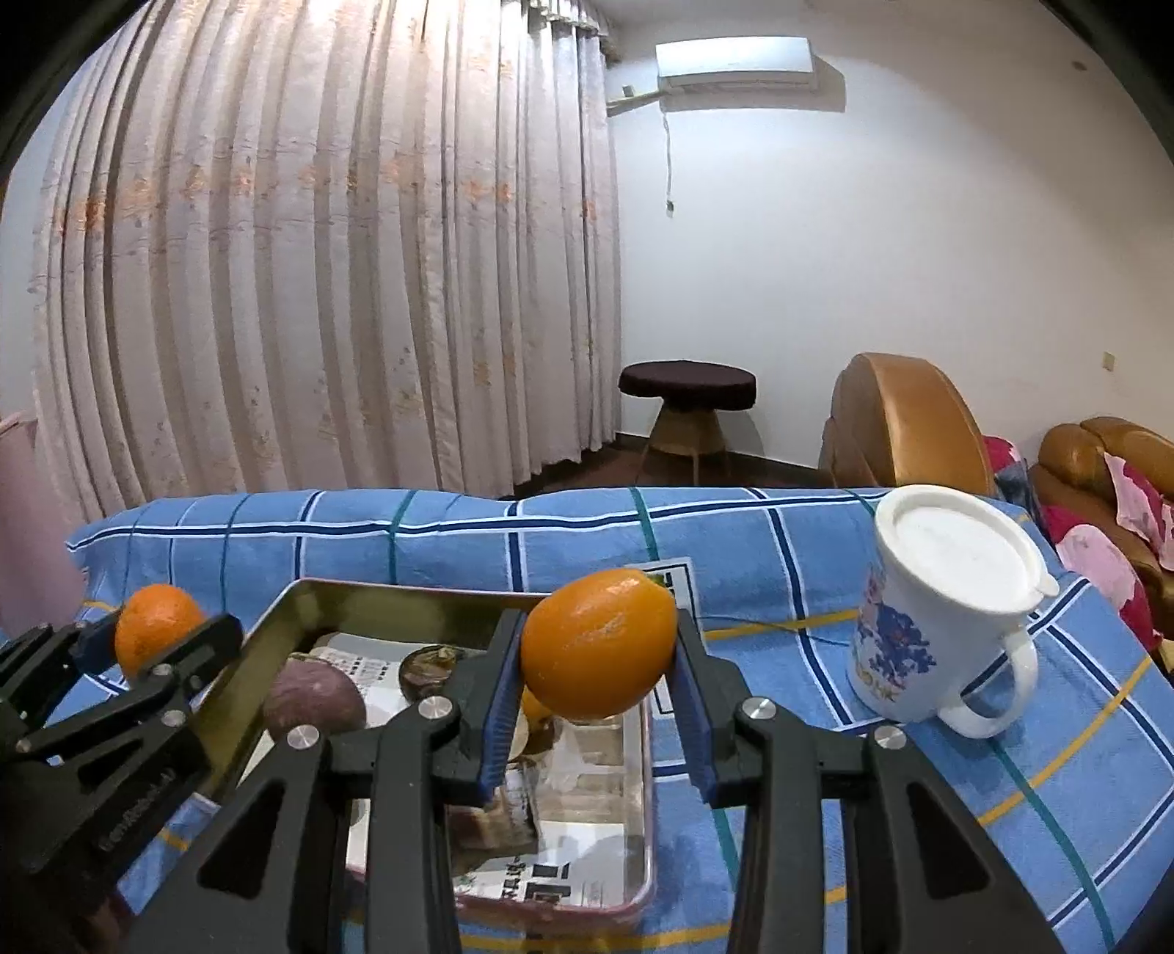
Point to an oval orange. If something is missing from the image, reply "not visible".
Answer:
x=599, y=644
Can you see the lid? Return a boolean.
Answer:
true
